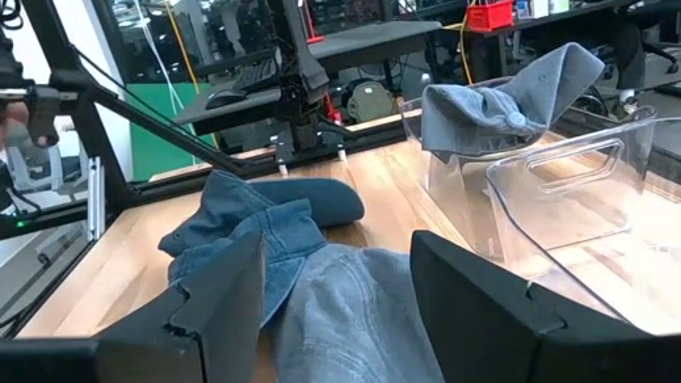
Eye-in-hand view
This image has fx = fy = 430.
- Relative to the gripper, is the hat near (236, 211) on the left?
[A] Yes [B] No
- [A] Yes
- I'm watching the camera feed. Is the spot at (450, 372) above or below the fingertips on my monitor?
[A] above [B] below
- [B] below
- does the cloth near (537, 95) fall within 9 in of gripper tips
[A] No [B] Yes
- [A] No
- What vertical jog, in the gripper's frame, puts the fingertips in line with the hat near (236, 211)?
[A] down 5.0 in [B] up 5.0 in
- [A] down 5.0 in
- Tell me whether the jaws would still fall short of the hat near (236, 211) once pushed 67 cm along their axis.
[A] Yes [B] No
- [B] No
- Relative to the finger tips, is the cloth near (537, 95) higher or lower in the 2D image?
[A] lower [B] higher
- [B] higher
